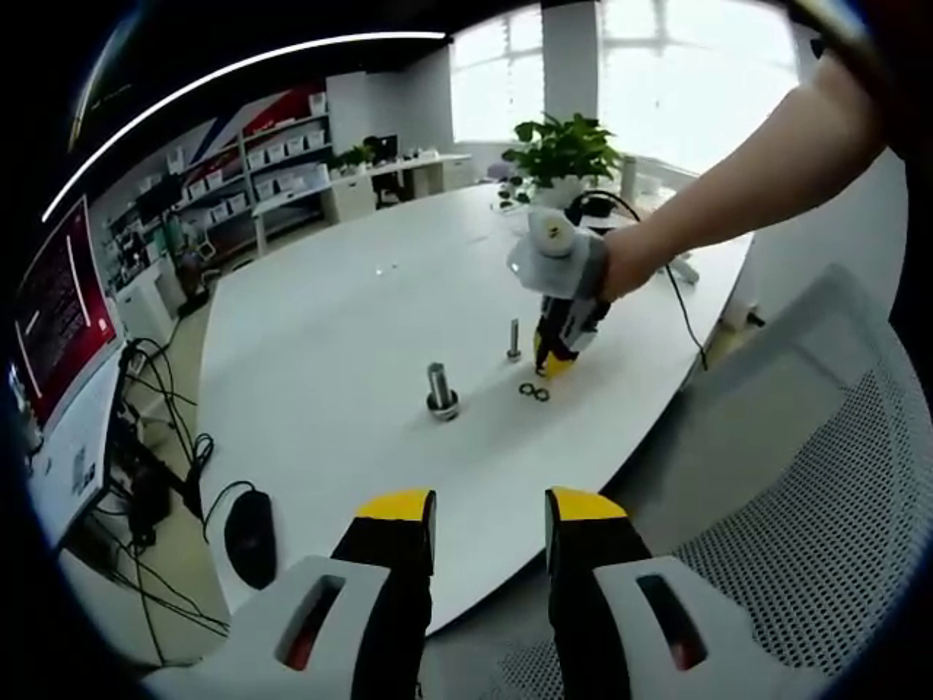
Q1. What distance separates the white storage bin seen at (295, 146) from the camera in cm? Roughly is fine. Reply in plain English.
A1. Around 358 cm.

